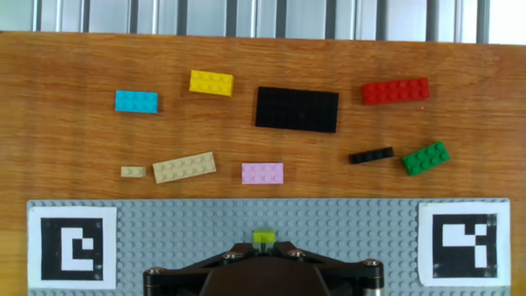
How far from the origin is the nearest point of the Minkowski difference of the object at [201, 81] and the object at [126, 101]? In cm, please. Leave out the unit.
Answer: 3
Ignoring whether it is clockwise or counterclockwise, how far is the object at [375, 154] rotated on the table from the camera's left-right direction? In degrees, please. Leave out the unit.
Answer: 11
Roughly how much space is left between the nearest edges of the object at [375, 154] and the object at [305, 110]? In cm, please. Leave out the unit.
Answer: 2
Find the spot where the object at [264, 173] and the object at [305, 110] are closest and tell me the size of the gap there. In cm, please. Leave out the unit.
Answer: 3
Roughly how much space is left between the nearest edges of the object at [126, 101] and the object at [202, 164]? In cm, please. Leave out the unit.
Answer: 4
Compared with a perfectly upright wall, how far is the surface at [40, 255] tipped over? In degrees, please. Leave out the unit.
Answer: 90
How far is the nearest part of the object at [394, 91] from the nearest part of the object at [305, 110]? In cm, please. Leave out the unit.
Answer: 2
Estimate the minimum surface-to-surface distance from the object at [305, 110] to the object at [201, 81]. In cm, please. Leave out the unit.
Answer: 2
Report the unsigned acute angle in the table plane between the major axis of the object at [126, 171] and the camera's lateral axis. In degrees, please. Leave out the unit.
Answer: 0
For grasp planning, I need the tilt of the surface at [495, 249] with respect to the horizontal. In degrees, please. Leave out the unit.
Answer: 1
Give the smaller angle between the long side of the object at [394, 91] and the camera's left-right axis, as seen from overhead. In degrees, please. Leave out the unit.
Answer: 6
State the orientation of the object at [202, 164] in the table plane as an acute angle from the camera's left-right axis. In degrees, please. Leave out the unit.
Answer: 12
